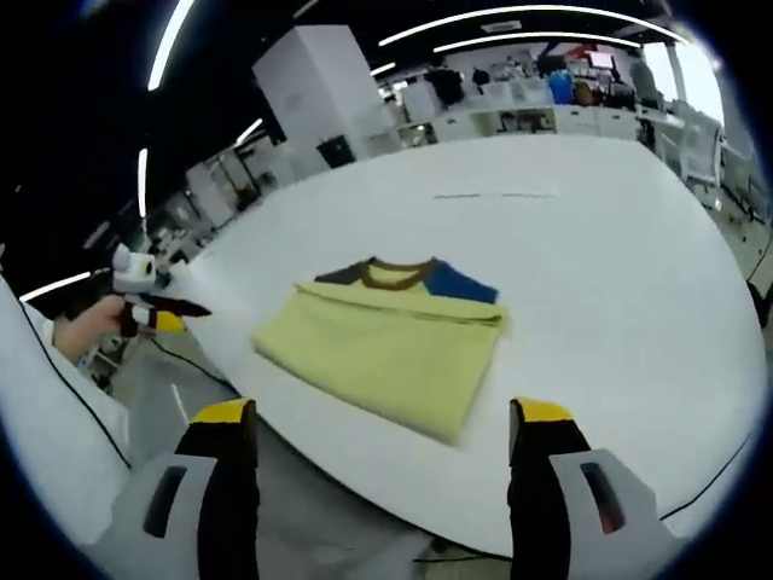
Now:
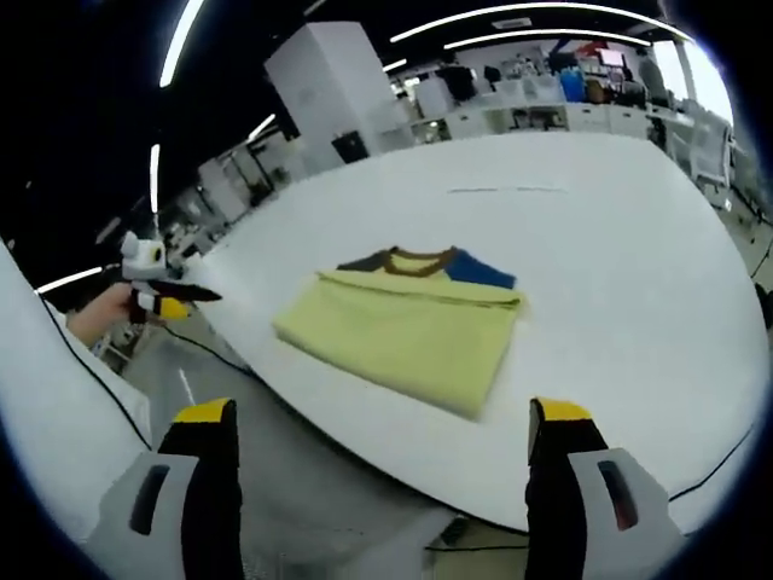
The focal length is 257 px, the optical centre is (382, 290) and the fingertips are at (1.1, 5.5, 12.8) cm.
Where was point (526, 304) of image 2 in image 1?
[509, 319]
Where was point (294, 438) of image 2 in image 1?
[276, 459]
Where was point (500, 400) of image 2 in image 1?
[480, 421]
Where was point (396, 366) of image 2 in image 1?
[373, 386]
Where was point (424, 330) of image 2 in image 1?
[401, 348]
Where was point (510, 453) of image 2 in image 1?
[488, 477]
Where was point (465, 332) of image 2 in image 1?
[444, 350]
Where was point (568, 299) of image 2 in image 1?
[554, 312]
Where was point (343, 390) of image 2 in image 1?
[320, 411]
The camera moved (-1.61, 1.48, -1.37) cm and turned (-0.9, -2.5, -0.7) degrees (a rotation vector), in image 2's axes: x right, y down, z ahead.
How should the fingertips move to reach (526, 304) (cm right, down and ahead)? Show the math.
In image 1: (509, 319)
Lens distortion: too large to triangulate
Depth by eye ≈ 27.4 cm
Right of the camera ≈ 17.4 cm
Down from the camera ≈ 1.6 cm
Offset = (right, down, depth) − fingertips = (17.4, 1.6, 27.4) − (1.1, 5.5, 12.8) = (16.3, -3.9, 14.6) cm
Is that point where the fingertips would close? no
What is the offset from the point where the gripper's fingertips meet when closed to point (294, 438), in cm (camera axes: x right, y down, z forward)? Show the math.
In image 1: (276, 459)
Lens distortion: too large to triangulate
Depth by eye ≈ 26.8 cm
Right of the camera ≈ -10.9 cm
Down from the camera ≈ 18.3 cm
Offset = (right, down, depth) − fingertips = (-10.9, 18.3, 26.8) − (1.1, 5.5, 12.8) = (-12.0, 12.8, 14.0) cm
Is that point where the fingertips would close? no
